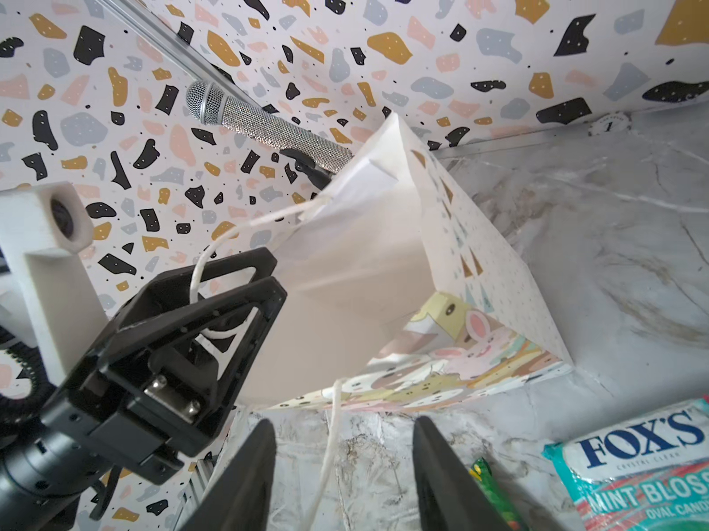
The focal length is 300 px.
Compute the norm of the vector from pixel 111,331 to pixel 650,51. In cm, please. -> approx 50.4 centimeters
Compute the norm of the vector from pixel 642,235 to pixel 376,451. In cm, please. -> approx 37.5 centimeters
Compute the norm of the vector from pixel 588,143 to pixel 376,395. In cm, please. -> approx 37.6 centimeters
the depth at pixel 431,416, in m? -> The depth is 0.368 meters.
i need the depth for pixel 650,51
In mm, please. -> Pixel 650,51 sits about 305 millimeters away.
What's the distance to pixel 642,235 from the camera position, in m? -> The depth is 0.299 meters.
